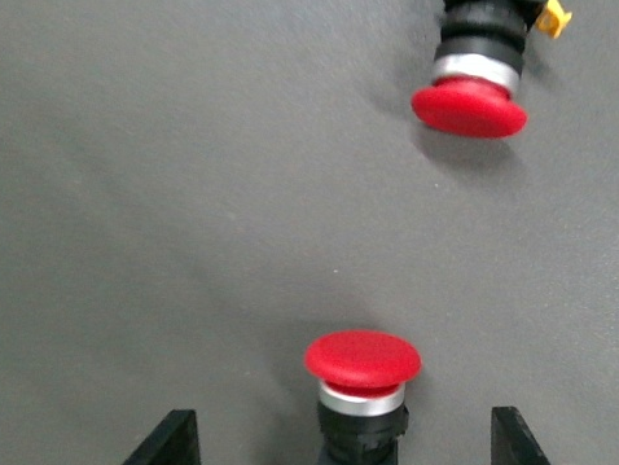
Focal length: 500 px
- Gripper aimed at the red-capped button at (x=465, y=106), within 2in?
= No.
